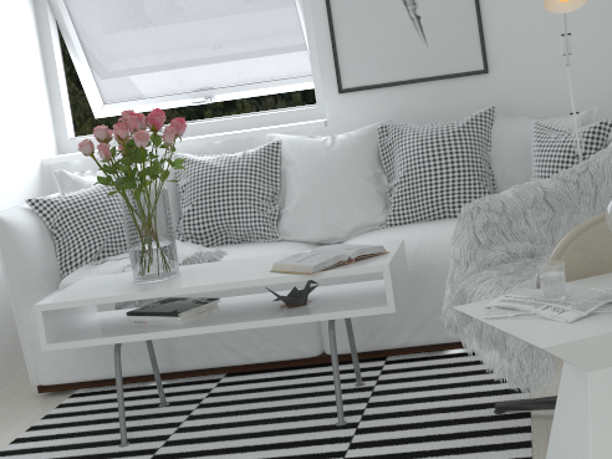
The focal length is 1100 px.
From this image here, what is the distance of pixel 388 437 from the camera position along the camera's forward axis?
136 inches

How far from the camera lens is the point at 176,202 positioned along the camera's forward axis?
5.07m

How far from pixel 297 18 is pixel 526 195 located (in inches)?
95.6

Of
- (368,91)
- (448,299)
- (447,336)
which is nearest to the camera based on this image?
(448,299)

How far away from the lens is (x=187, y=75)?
587cm

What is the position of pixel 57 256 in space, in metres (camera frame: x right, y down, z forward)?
(-1.04, 0.11, 4.78)

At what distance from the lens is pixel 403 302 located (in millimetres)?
4259

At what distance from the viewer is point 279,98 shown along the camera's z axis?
32.1 feet

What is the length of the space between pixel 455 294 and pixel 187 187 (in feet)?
6.39

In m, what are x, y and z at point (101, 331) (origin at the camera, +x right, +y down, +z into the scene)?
(-0.70, 0.34, 3.88)

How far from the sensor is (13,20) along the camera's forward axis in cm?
538

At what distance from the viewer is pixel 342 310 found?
3606mm

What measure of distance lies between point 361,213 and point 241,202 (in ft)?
1.77

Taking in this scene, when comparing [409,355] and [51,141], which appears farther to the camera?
[51,141]

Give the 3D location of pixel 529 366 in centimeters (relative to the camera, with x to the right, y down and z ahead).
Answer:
(60, 37, 297)

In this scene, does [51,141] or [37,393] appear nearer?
[37,393]

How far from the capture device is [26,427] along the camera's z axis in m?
4.25

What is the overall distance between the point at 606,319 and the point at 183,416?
2.01 meters

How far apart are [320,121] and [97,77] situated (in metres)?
1.40

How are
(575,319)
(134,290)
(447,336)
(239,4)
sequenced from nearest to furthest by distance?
(575,319)
(134,290)
(447,336)
(239,4)

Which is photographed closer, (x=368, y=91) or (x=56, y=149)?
(x=368, y=91)

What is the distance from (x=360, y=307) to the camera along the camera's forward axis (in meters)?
3.60

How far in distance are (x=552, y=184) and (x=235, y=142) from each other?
2.22m
